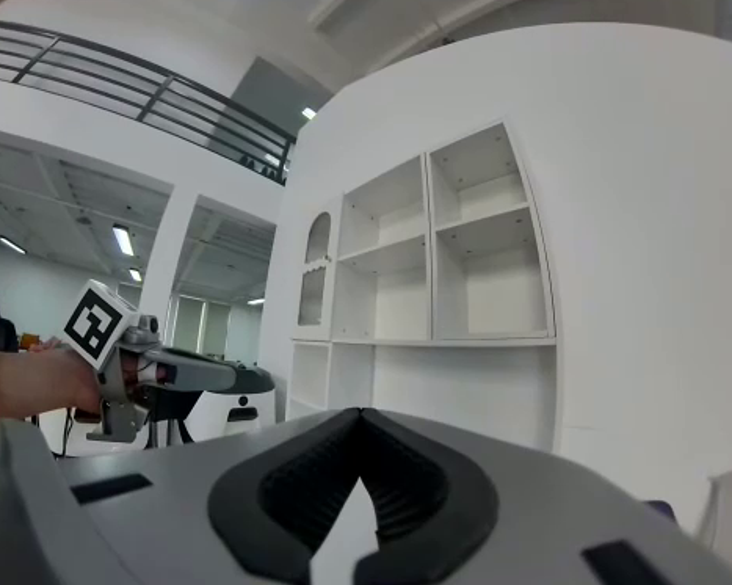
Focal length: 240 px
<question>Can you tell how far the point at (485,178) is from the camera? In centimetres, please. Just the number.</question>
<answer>79.7</answer>
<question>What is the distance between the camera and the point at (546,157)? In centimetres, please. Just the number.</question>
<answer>64.8</answer>
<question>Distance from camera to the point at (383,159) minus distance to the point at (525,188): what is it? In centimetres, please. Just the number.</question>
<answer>75.8</answer>
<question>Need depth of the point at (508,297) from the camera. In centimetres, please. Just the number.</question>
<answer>68.7</answer>
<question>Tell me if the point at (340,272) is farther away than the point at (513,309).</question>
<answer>Yes.</answer>
